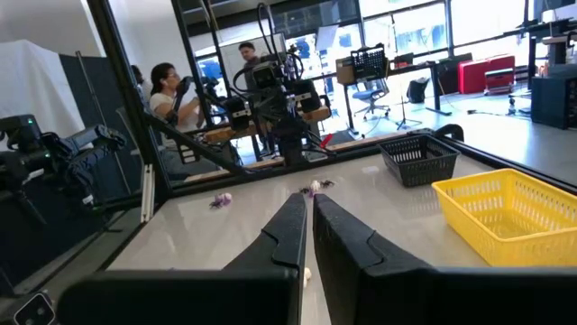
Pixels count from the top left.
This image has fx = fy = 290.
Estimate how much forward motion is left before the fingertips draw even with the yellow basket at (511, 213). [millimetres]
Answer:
Estimated 236 millimetres.
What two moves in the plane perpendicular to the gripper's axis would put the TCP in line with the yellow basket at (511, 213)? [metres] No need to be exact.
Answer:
Go 0.28 metres to the right and 0.14 metres down.
